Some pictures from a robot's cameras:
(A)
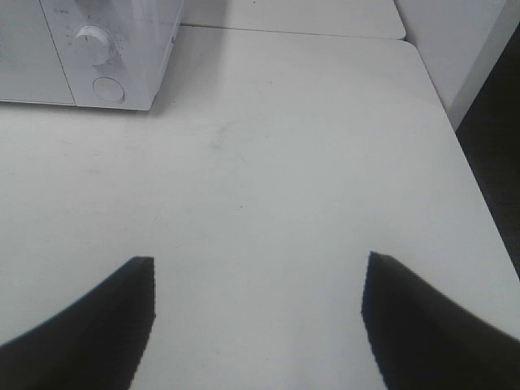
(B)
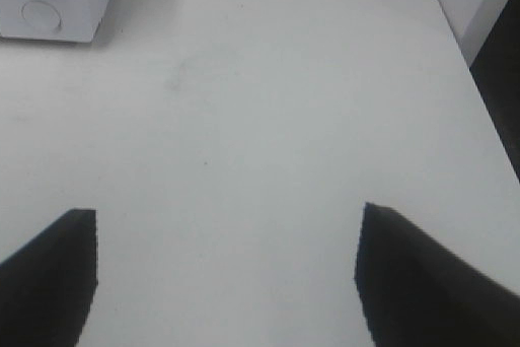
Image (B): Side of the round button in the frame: left.
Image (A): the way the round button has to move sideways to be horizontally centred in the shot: right.
